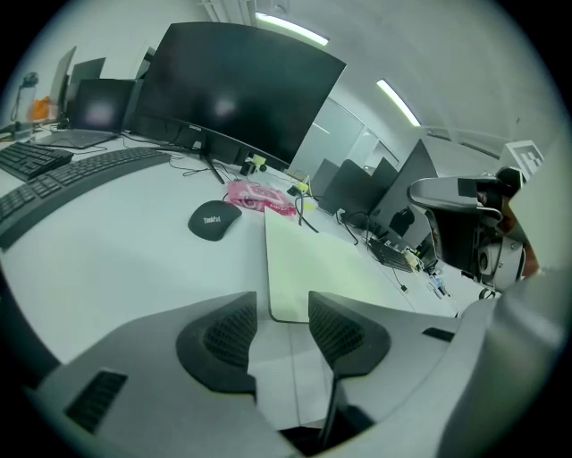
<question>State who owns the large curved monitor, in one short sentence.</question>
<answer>I can't tell from the photo who owns the monitor.</answer>
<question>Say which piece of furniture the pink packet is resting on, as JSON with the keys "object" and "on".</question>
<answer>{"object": "pink packet", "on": "white desk"}</answer>
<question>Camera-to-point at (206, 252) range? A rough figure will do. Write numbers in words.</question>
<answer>Fifteen centimetres.</answer>
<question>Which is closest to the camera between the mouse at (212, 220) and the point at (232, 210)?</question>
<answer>The mouse at (212, 220).</answer>
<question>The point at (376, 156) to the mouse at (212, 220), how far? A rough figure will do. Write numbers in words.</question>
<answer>Four hundred twenty-six centimetres.</answer>
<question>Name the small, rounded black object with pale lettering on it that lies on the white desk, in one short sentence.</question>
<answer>It is a computer mouse.</answer>
